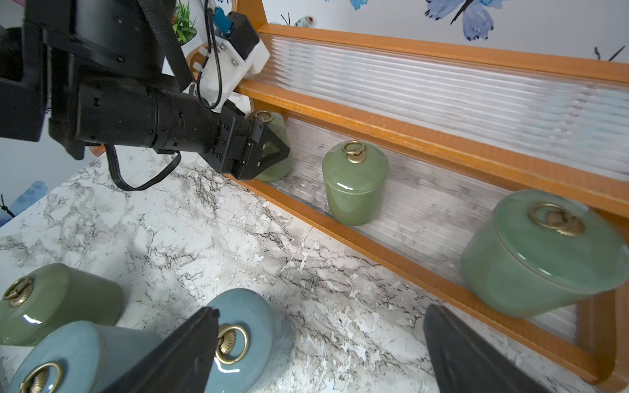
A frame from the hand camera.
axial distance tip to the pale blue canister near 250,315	5.9 centimetres
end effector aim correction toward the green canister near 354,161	right by 3.5 centimetres / up by 1.3 centimetres
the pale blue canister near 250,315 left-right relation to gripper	left
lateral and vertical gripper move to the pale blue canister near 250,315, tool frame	left by 6.0 centimetres / down by 7.7 centimetres
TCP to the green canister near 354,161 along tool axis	16.3 centimetres
